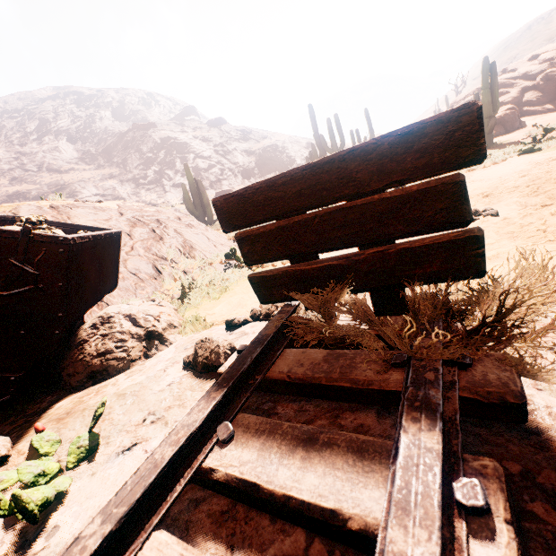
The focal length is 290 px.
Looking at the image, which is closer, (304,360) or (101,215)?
(304,360)

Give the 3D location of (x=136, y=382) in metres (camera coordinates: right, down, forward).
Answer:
(-0.92, 0.68, 1.85)

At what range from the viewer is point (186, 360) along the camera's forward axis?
1.89 metres

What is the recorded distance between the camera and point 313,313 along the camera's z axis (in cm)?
157

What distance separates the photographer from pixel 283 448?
2.88ft

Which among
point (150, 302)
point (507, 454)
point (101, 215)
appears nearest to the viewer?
point (507, 454)

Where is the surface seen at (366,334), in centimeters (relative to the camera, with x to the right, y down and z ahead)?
(32, 20, 103)

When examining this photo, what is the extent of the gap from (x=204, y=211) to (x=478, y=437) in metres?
19.3

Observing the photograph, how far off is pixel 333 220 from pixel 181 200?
45552mm

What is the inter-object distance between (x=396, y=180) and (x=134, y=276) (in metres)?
3.95

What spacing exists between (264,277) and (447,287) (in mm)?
886

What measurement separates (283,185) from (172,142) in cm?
6019

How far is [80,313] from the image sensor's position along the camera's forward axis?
228 centimetres

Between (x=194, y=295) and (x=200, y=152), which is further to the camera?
(x=200, y=152)

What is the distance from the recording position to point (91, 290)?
2.49m

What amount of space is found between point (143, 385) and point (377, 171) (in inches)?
69.8

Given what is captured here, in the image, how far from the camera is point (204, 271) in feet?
15.8

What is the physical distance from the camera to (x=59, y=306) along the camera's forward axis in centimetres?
197

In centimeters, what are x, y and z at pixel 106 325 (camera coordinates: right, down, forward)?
(-135, 37, 224)

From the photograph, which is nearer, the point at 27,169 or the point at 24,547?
the point at 24,547

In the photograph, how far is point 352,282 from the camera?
4.44ft

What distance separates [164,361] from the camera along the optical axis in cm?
206

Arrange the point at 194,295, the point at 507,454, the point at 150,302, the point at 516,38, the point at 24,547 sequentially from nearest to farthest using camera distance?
the point at 507,454, the point at 24,547, the point at 150,302, the point at 194,295, the point at 516,38
